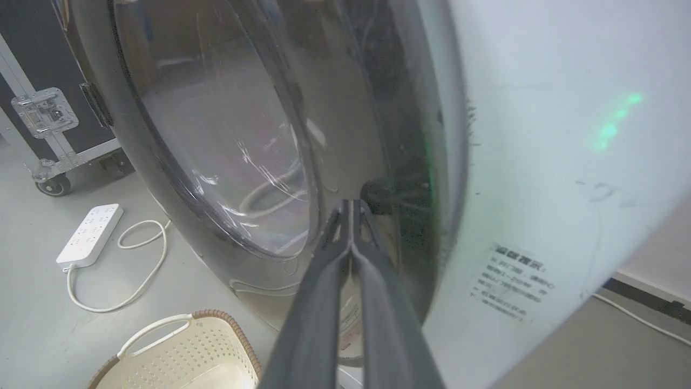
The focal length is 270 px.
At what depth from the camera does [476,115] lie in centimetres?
10.4

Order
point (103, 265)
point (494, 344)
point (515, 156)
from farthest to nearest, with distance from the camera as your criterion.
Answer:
point (103, 265), point (494, 344), point (515, 156)

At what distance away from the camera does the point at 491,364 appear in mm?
175

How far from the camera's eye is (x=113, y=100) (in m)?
0.327

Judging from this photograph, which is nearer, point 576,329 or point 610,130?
point 610,130

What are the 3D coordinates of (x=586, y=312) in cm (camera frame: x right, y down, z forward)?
(56.5, 27.8, 58.8)

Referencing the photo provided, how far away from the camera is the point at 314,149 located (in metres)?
0.133

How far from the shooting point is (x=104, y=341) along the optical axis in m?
0.553

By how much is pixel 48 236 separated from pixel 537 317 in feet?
4.097

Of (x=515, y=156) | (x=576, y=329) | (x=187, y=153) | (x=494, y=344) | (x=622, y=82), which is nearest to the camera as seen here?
(x=622, y=82)

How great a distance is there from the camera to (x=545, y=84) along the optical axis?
0.279 feet

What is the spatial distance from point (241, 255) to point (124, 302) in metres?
0.531

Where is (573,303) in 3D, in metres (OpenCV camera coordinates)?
(0.105, 0.051, 0.117)

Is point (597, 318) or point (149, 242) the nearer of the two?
point (597, 318)

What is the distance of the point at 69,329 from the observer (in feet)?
1.868

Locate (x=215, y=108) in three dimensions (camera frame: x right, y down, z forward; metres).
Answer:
(-0.149, -0.099, 0.304)

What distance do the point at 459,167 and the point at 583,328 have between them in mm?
728

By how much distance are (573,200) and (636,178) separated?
0.019 m

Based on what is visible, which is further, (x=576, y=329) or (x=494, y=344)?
(x=576, y=329)

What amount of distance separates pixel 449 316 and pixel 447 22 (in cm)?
16.9

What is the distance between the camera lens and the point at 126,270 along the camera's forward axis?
0.700 metres

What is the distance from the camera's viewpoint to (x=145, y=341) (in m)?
0.438

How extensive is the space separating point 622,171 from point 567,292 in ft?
0.204
